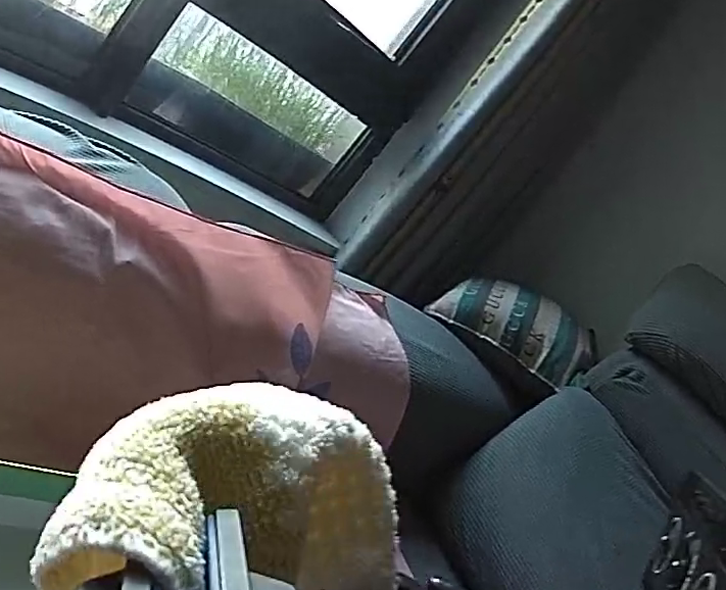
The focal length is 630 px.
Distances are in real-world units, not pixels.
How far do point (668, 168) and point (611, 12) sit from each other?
1.252 feet

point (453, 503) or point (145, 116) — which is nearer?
point (453, 503)

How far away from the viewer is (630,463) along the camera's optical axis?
0.962 metres

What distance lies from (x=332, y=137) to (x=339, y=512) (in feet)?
4.839

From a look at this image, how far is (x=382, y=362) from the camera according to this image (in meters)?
0.813

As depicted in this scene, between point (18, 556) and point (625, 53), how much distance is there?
5.272ft

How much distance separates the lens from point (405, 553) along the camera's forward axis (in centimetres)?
84.1

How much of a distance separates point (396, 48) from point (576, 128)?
0.475 m

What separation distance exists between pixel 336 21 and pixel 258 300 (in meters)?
0.854

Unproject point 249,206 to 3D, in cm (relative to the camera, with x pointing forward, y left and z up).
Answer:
(126.4, 22.7, 18.3)

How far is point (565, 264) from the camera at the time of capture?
1.475 m

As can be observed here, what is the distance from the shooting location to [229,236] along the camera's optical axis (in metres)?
0.638

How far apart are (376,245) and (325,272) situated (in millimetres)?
699

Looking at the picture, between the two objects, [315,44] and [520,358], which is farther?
[315,44]

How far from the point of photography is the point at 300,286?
67.3 centimetres

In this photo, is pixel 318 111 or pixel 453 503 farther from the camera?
pixel 318 111

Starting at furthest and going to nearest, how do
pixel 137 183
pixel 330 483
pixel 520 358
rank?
pixel 520 358
pixel 137 183
pixel 330 483

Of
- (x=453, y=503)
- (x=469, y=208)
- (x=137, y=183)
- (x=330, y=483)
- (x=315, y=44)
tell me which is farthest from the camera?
(x=469, y=208)

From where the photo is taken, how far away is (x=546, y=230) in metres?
1.527

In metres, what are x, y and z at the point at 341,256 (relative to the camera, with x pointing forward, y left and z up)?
(1.401, 0.046, 0.085)

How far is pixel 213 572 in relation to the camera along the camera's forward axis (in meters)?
0.093

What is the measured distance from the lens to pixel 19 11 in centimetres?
96.1

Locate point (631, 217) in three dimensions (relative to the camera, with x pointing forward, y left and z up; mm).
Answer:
(1408, -655, 195)
